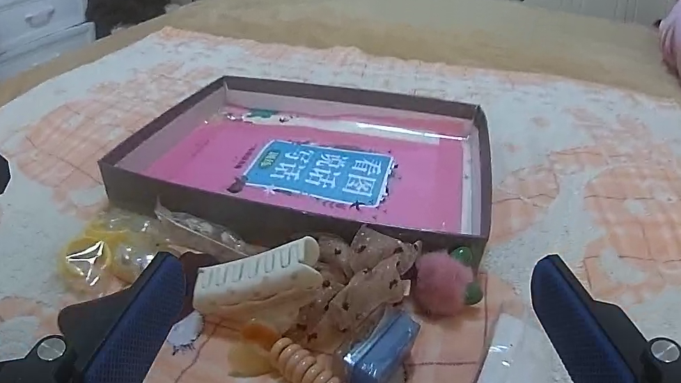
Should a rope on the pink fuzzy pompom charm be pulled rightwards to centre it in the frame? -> no
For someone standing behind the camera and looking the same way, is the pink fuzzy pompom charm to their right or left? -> right
